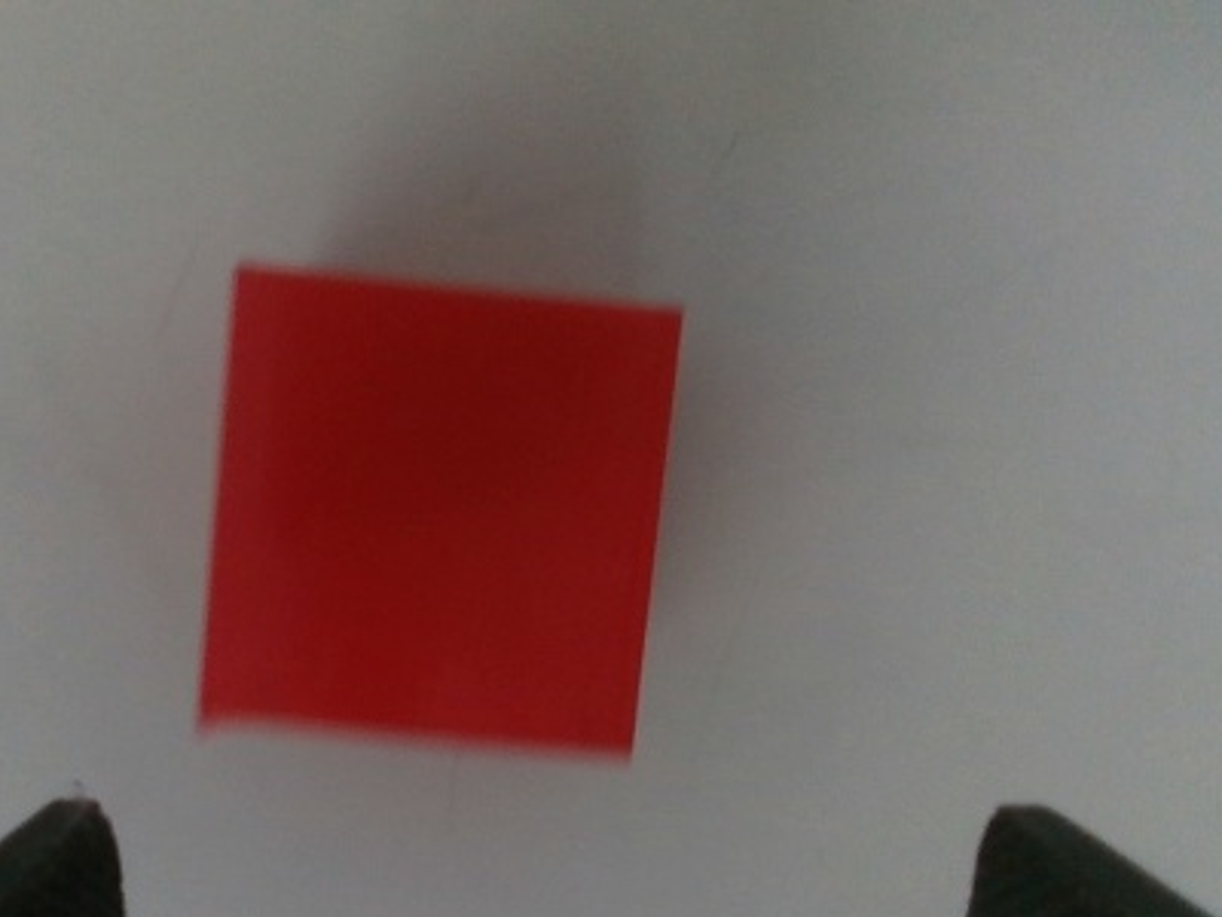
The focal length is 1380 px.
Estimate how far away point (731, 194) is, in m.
0.195
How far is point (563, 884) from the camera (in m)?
0.208
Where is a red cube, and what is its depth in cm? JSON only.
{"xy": [435, 502], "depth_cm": 15.4}
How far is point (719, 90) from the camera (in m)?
0.194
